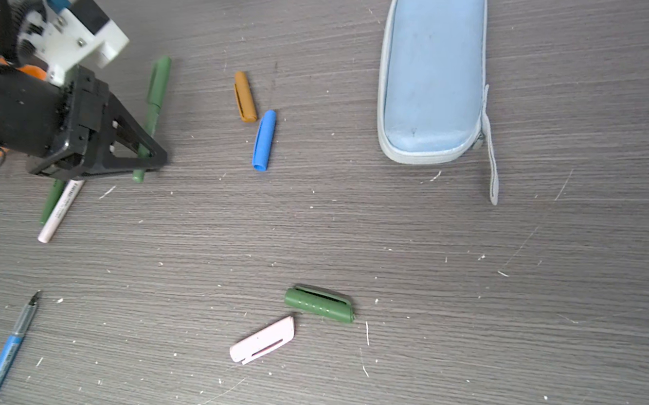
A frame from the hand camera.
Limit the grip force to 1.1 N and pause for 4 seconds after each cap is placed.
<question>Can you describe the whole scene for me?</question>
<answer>A dark robot gripper reaches in from the upper left over a grey wood-grain table dotted with small white flecks. Several pens and loose pen caps in green, blue, pink and brownish orange are spread around. A light blue zip-up pouch lies near the top.</answer>
<question>The white-pink pen at x=61, y=212 and the spot at x=5, y=355: distance?</question>
<answer>146 mm</answer>
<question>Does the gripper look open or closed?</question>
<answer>The gripper's jaws look closed or nearly closed.</answer>
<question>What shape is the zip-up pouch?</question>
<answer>A long rectangle with rounded corners</answer>
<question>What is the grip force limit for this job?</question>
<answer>The grip force limit is 1.1 N.</answer>
<question>What distance is the surface at x=525, y=302 from the camera at?</question>
<answer>243 mm</answer>
